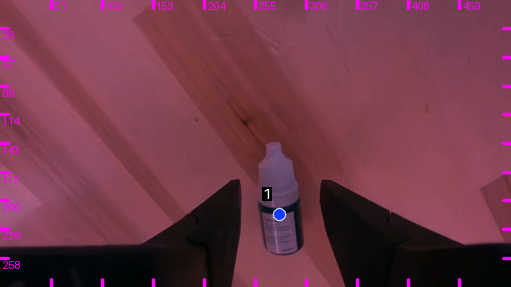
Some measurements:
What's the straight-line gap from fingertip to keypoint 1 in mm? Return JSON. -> {"value_mm": 11}
